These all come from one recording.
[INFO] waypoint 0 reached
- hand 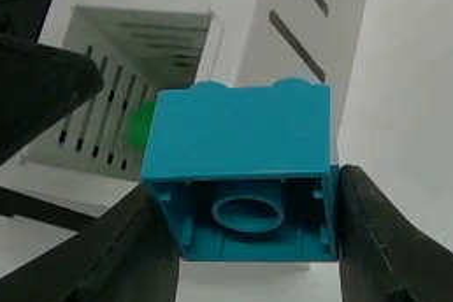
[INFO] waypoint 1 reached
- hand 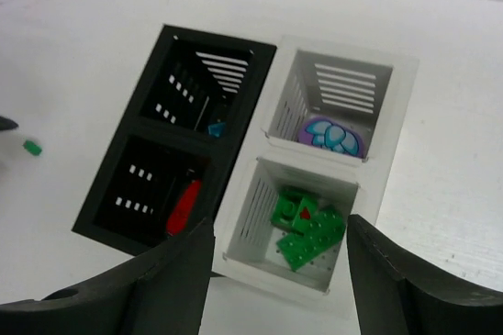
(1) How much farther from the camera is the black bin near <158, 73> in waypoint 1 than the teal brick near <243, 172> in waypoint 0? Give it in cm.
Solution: 18.4 cm
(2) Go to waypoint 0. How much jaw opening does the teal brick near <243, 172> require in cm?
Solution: roughly 3.4 cm
